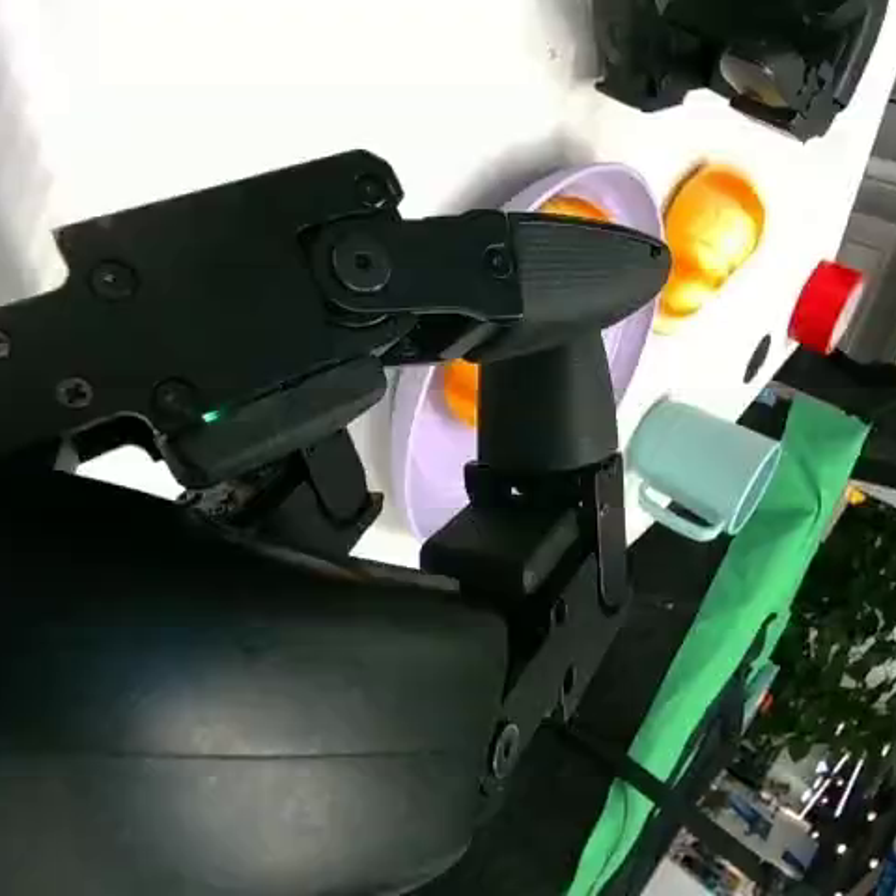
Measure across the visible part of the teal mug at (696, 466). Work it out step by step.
Physical span: about 9.4 cm
Edge pixels: (670, 528), (718, 419)
Apparent span = sqrt((718 - 670)^2 + (528 - 419)^2) = 119 px
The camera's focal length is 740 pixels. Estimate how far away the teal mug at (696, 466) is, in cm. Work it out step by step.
Depth = focal length * physical span / apparent span = 740 * 9.4 / 119 = 58.5 cm
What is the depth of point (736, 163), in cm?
47.2
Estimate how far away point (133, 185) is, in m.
0.165
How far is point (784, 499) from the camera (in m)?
1.120
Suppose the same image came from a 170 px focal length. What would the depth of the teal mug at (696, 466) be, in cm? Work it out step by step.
Depth = focal length * physical span / apparent span = 170 * 9.4 / 119 = 13.4 cm
